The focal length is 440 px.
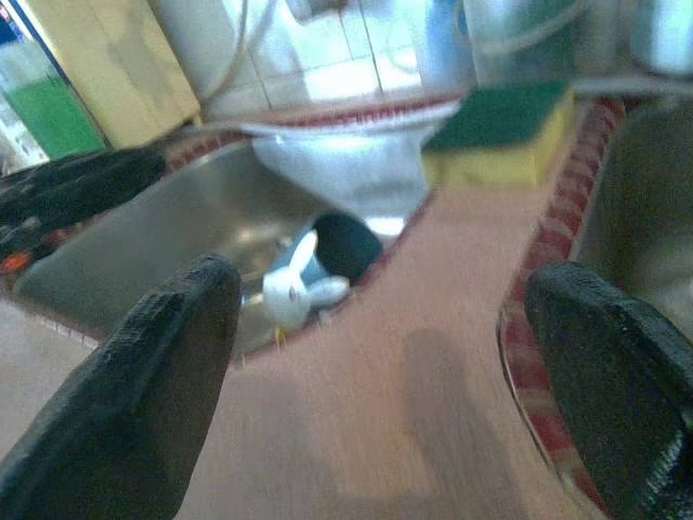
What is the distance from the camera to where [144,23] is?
0.59 meters

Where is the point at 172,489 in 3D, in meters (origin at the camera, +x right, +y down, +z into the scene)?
(-0.027, 0.036, 0.068)

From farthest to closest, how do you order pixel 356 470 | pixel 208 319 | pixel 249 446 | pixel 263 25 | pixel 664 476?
1. pixel 263 25
2. pixel 249 446
3. pixel 356 470
4. pixel 208 319
5. pixel 664 476

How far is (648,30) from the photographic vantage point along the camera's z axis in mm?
291

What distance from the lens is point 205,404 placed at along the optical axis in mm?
79

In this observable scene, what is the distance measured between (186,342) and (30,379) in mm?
233

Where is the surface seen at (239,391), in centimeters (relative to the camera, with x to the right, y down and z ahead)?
(-4.3, 5.5, 17.6)

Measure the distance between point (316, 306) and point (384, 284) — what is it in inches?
5.60

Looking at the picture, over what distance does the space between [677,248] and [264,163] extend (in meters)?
0.45

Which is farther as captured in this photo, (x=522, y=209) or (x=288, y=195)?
(x=288, y=195)

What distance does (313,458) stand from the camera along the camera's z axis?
0.14 m

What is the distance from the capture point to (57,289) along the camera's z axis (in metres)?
0.45

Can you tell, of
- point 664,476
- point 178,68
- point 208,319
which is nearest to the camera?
point 664,476

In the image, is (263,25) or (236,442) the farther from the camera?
(263,25)

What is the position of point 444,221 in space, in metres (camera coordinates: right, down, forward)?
(0.053, -0.018, 0.231)

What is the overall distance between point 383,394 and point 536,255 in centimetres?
9.2

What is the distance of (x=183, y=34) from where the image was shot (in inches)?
25.05

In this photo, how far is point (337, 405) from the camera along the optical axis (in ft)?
0.51

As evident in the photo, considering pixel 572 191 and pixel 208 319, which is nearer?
pixel 208 319

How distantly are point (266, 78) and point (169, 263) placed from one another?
0.29 m

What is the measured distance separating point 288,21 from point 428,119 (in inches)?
10.10

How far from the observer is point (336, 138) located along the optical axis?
1.581ft

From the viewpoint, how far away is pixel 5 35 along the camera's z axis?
18.02 inches
